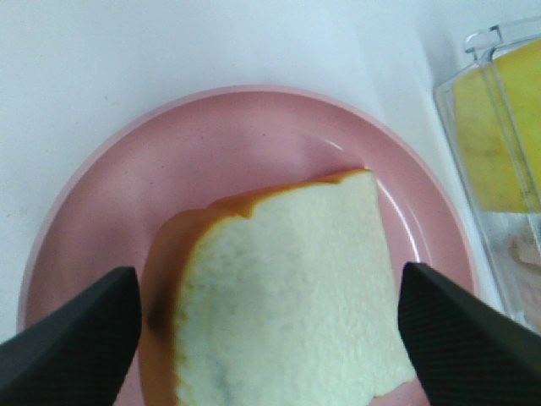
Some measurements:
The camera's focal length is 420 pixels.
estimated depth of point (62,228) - 173mm
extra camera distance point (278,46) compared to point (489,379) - 154mm
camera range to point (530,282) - 230mm
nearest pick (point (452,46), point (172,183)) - point (172,183)
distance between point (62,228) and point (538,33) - 245mm
